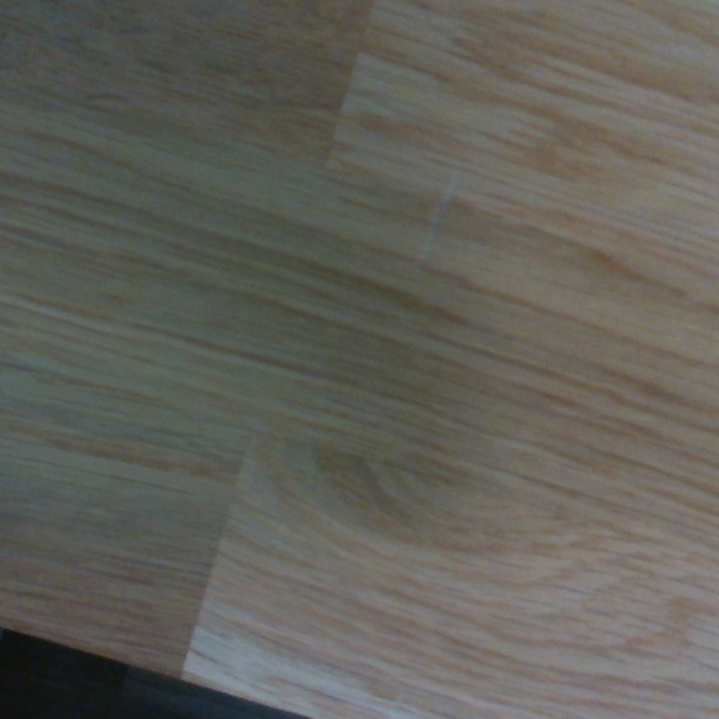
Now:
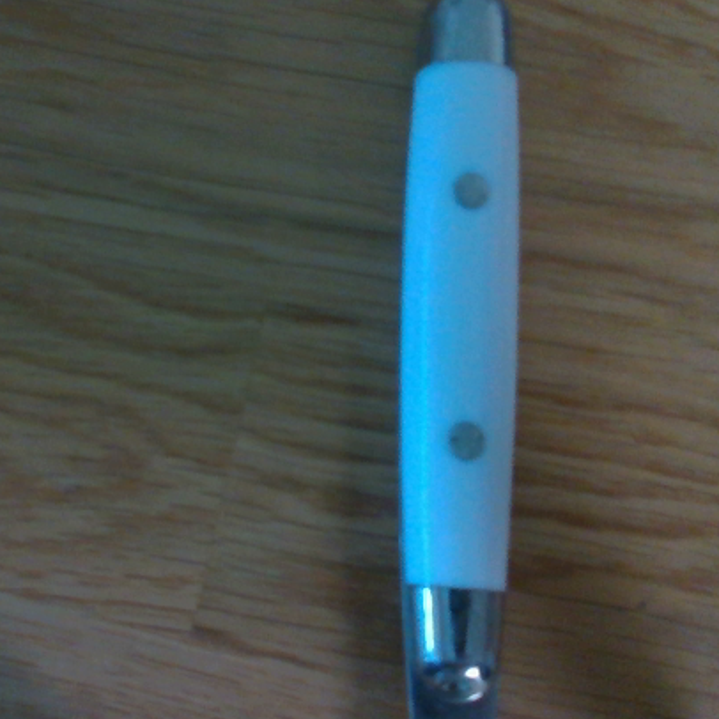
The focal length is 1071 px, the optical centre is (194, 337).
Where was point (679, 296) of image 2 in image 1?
out of view
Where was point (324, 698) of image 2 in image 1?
out of view
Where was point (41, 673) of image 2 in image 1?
out of view
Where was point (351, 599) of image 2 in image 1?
out of view
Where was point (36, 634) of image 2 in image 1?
out of view
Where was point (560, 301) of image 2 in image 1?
out of view
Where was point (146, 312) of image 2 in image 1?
out of view
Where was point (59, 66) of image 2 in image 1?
out of view
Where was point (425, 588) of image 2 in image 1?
out of view
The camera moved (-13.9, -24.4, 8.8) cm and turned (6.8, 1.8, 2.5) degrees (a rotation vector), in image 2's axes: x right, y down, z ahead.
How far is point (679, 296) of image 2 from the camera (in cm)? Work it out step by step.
Match in image 1: out of view, so can't triangulate
Depth by eye ≈ 16.5 cm
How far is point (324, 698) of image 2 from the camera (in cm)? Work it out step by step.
Match in image 1: out of view, so can't triangulate
Depth by eye ≈ 15.3 cm
